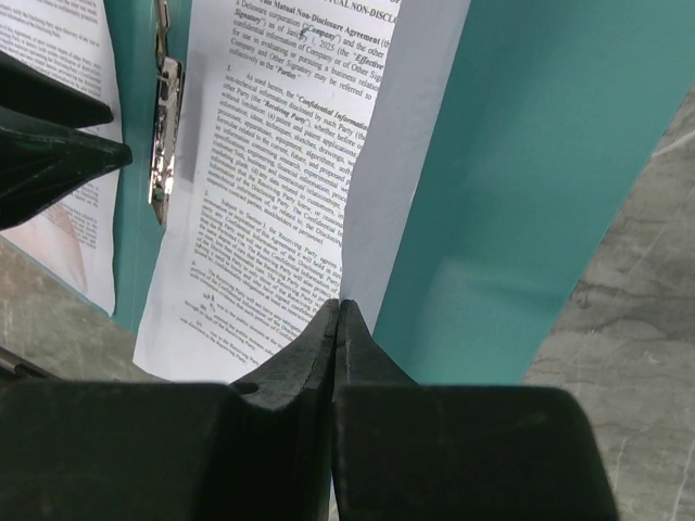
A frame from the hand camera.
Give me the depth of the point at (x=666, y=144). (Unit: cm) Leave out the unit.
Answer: 14.7
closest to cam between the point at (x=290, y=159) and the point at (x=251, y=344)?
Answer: point at (x=290, y=159)
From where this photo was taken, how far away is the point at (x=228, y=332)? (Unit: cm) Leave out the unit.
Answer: 27.2
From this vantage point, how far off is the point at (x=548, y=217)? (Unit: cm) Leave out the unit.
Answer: 17.0
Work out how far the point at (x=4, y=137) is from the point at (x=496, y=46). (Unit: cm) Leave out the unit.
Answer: 21.6
